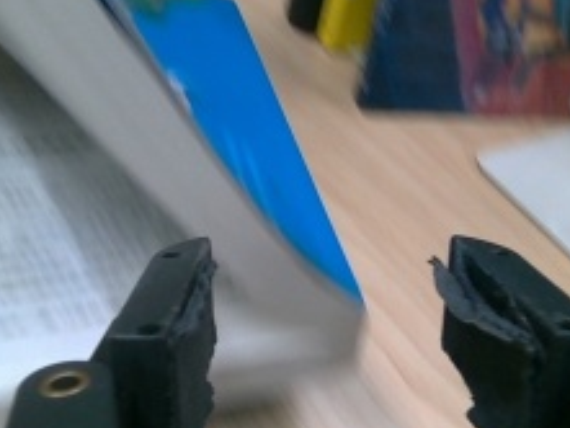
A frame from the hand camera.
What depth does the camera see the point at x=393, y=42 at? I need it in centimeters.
about 29.6 centimeters

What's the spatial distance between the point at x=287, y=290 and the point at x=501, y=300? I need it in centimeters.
about 7.6 centimeters

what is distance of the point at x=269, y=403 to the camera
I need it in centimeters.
about 18.5 centimeters

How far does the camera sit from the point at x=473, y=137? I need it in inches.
about 12.7 inches

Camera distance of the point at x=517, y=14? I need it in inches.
about 12.2 inches

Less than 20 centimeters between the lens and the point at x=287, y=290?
yep

